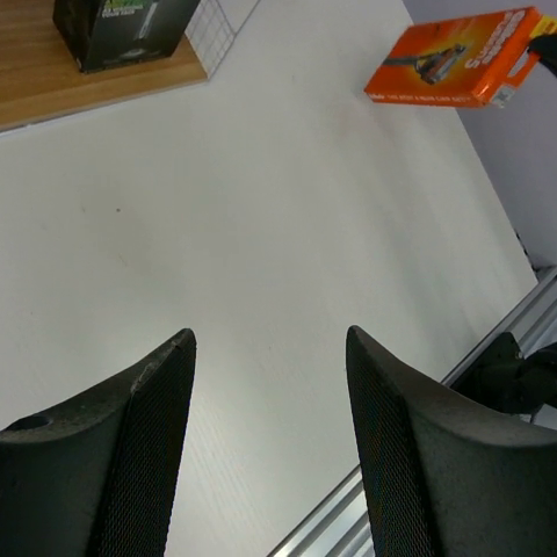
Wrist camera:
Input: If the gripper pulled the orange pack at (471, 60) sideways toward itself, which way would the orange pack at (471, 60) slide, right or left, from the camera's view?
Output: Left
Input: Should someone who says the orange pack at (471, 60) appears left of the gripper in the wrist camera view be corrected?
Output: Yes
